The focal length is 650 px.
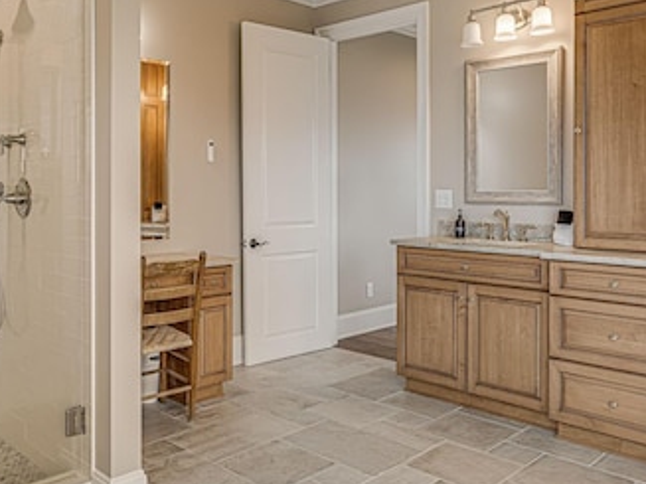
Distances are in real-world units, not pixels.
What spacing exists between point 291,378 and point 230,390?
0.46 m

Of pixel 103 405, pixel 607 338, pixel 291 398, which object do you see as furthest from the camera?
pixel 291 398

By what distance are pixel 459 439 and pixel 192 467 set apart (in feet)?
4.34

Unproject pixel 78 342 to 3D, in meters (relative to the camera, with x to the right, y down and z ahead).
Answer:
(-0.97, 0.39, 2.60)

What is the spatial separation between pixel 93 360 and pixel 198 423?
116 cm

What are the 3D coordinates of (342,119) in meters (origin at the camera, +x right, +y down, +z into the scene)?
(0.17, -1.06, 5.48)

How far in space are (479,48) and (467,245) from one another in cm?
142

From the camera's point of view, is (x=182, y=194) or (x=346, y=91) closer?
(x=182, y=194)

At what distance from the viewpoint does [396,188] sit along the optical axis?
6.06 m

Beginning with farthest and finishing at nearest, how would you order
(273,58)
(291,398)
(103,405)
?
1. (273,58)
2. (291,398)
3. (103,405)

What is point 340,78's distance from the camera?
5.39 meters

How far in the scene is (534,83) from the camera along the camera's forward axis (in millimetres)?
4015

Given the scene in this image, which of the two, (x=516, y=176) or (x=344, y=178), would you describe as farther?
(x=344, y=178)

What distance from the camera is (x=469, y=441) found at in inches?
131

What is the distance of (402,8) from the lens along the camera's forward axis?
15.2ft

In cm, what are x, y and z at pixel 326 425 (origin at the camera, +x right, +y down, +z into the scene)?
(2, 97, 353)

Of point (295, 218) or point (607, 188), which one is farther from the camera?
point (295, 218)

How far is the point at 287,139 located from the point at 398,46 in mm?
1793

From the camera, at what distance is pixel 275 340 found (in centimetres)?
488

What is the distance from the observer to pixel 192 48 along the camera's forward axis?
172 inches

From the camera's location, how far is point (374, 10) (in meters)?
4.81

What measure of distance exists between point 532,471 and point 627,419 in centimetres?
52

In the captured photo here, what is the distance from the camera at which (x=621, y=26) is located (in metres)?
3.18
